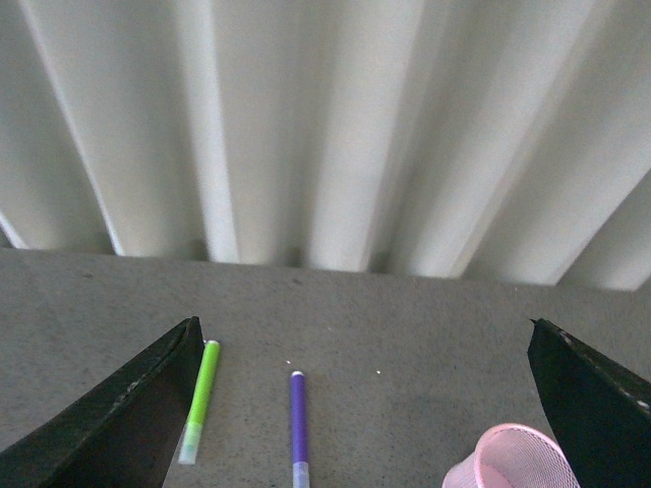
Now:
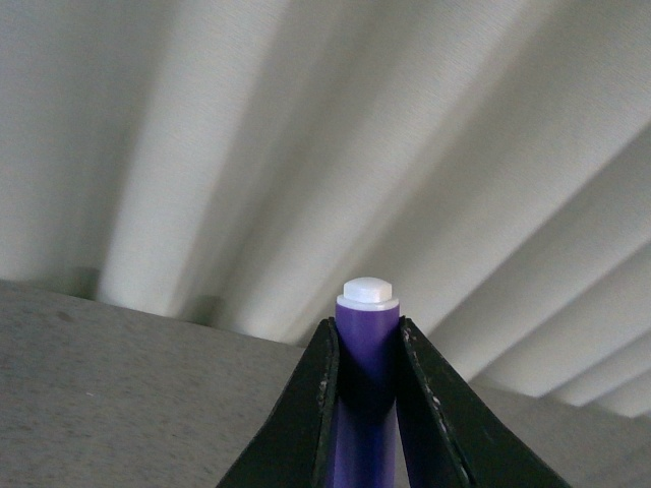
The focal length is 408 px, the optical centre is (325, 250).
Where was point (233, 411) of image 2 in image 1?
[424, 331]
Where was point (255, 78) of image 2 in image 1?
[401, 92]
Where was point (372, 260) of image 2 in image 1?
[515, 197]
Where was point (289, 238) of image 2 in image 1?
[441, 195]
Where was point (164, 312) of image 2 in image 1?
[357, 269]
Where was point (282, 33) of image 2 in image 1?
[415, 56]
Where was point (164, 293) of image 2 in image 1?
[356, 255]
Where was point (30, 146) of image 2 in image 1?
[262, 176]
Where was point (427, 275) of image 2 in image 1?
[569, 199]
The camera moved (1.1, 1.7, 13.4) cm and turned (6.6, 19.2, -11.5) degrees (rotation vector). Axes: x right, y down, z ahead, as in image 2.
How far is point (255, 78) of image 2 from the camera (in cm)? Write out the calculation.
Match in image 1: (401, 92)
Lens distortion: small
Corrected for the turn = (401, 92) rotated by (-6.6, -19.2, 11.5) degrees = (287, 150)
Parallax in y = 150 - 78 = 72 px
Pixels from centre = 150 - 250 = -100 px
Depth = (focal length · move down - pixels from centre · move ahead) / parallax = (408 · 1.7 - (-100) · 13.4) / 72 = (693.6 - (-1340)) / 72 = 2033.6 / 72 = 28.2 cm
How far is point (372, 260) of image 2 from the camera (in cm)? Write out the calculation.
Match in image 1: (515, 197)
Lens distortion: small
Corrected for the turn = (515, 197) rotated by (-6.6, -19.2, 11.5) degrees = (368, 269)
Parallax in y = 269 - 260 = 9 px, too small to triangulate
Depth by eye ≈ 46.0 cm
